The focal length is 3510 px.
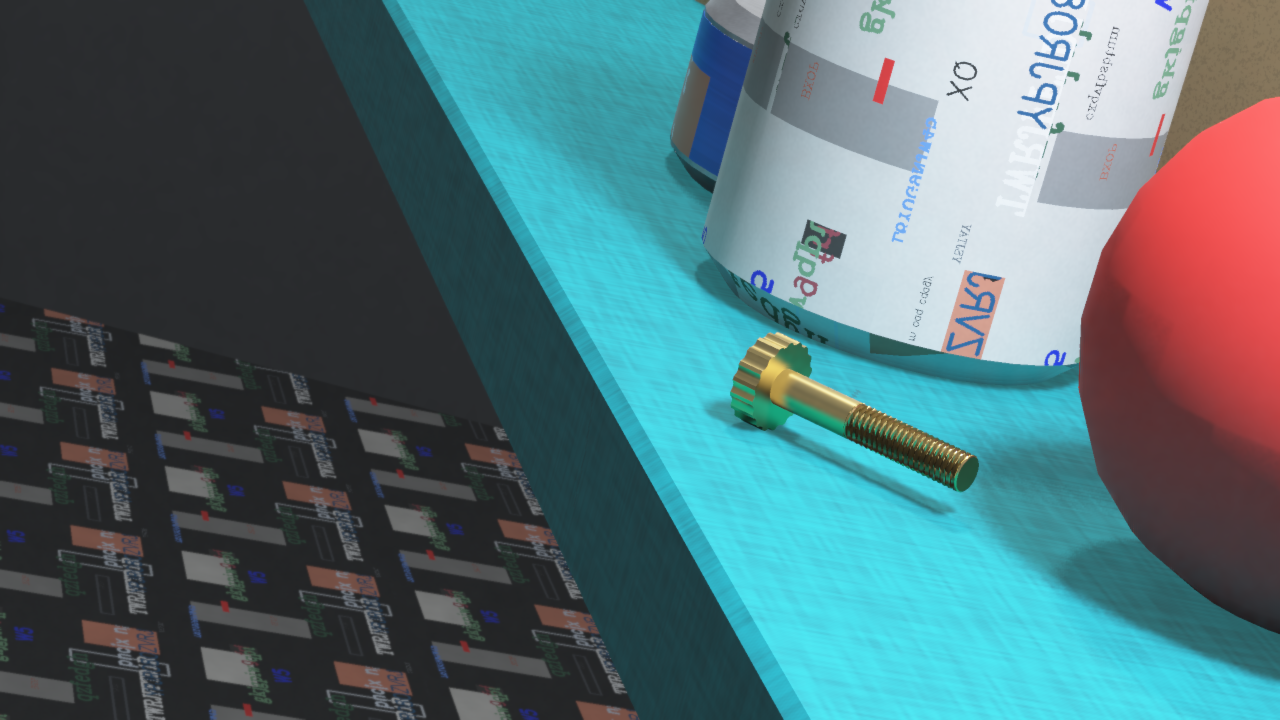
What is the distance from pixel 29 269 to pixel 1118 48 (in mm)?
3026

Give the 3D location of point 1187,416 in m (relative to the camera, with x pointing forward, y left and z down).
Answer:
(0.469, -0.073, 0.008)

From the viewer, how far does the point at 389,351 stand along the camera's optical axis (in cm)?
352.3

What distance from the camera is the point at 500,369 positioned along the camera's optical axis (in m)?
0.599

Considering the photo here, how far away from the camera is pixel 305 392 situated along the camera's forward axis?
3.486m

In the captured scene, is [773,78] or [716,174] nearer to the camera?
[773,78]

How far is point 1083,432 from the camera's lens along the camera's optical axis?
57.5 centimetres

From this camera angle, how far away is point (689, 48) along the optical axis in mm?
804

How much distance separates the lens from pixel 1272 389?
0.461 m

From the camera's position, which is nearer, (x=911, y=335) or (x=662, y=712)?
(x=662, y=712)

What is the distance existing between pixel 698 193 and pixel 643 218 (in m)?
0.033

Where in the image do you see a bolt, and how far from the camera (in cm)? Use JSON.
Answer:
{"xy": [790, 392], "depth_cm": 52.2}

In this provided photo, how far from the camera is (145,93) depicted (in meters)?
3.461

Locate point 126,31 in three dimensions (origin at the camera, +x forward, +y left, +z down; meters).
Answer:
(3.445, 0.504, -0.323)

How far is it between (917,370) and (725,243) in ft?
0.130

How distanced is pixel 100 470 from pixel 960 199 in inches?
102.74

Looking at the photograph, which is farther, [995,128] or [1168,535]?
[995,128]

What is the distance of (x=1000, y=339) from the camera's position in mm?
578
